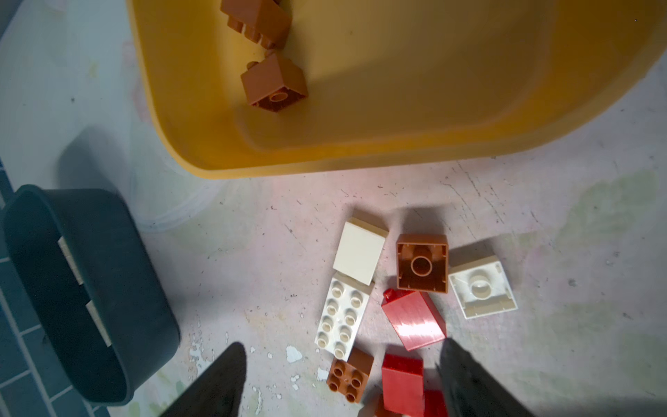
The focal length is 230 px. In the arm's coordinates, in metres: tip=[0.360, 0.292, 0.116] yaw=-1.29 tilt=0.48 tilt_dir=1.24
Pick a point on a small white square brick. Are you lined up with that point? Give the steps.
Small white square brick: at (362, 239)
Spot straight below the gripper: (387, 258)
Error right in the picture: about -0.016 m
Error up in the picture: about 0.017 m
Picture right, in the arm's axes = (cos(yaw), sin(yaw)) = (cos(-1.29), sin(-1.29)) = (0.277, -0.961)
Picture up, in the arm's axes = (-sin(yaw), cos(yaw)) = (0.961, 0.277)
Move = error right * picture right + error up * picture up = -0.016 * (0.277, -0.961) + 0.017 * (0.961, 0.277) = (0.012, 0.020) m
Goal = tip + move = (0.360, 0.292) + (0.012, 0.020) = (0.372, 0.312) m
Distance to move = sqrt(0.012^2 + 0.020^2) = 0.023 m
Lined up (within 0.02 m)? 0.023 >= 0.02, so no
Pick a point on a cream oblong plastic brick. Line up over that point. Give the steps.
Cream oblong plastic brick: at (478, 280)
Spot straight below the gripper: (387, 258)
Error right in the picture: about 0.062 m
Error up in the picture: about -0.001 m
Picture right, in the arm's axes = (cos(yaw), sin(yaw)) = (cos(-1.29), sin(-1.29)) = (0.277, -0.961)
Picture up, in the arm's axes = (-sin(yaw), cos(yaw)) = (0.961, 0.277)
Move = error right * picture right + error up * picture up = 0.062 * (0.277, -0.961) + (-0.001) * (0.961, 0.277) = (0.016, -0.060) m
Goal = tip + move = (0.360, 0.292) + (0.016, -0.060) = (0.376, 0.232) m
Distance to move = sqrt(0.016^2 + (-0.060)^2) = 0.062 m
Already lined up (within 0.02 m)? 0.062 >= 0.02, so no
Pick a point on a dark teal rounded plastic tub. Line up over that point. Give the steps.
Dark teal rounded plastic tub: at (87, 216)
Spot straight below the gripper: (387, 258)
Error right in the picture: about -0.299 m
Error up in the picture: about 0.018 m
Picture right, in the arm's axes = (cos(yaw), sin(yaw)) = (cos(-1.29), sin(-1.29)) = (0.277, -0.961)
Picture up, in the arm's axes = (-sin(yaw), cos(yaw)) = (0.961, 0.277)
Move = error right * picture right + error up * picture up = -0.299 * (0.277, -0.961) + 0.018 * (0.961, 0.277) = (-0.066, 0.292) m
Goal = tip + move = (0.360, 0.292) + (-0.066, 0.292) = (0.294, 0.584) m
Distance to move = sqrt((-0.066)^2 + 0.292^2) = 0.299 m
Already lined up (within 0.02 m)? 0.299 >= 0.02, so no
